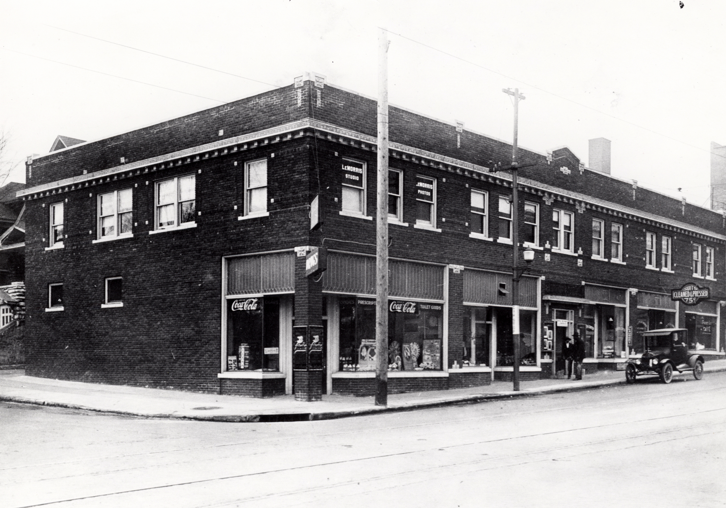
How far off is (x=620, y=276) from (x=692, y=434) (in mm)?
19555

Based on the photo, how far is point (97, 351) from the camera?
2464cm

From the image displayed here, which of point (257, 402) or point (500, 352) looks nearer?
point (257, 402)

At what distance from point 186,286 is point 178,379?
2737 millimetres

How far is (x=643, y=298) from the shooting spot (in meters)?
33.4

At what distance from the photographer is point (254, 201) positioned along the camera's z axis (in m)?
21.1

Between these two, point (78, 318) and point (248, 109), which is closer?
point (248, 109)

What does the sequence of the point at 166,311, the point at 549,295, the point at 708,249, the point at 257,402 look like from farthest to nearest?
the point at 708,249
the point at 549,295
the point at 166,311
the point at 257,402

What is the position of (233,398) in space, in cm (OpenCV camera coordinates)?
(-345, 386, 2000)

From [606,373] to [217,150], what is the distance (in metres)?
18.1

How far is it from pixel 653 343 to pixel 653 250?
9.70 meters

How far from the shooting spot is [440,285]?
77.5 feet

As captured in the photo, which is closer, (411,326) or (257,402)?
(257,402)

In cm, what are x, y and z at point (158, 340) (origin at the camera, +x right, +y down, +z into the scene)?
(-622, 263, 2280)

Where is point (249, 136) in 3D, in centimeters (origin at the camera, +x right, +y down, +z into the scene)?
(-313, -324, 2072)

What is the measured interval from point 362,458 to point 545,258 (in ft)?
61.7

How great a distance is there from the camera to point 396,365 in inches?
878

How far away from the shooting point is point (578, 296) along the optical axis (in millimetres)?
29391

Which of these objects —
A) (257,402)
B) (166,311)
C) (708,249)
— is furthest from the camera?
(708,249)

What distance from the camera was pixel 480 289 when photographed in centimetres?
2520

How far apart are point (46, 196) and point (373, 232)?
1290 centimetres

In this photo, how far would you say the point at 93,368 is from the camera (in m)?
24.7

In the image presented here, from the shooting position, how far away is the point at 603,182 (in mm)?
31547
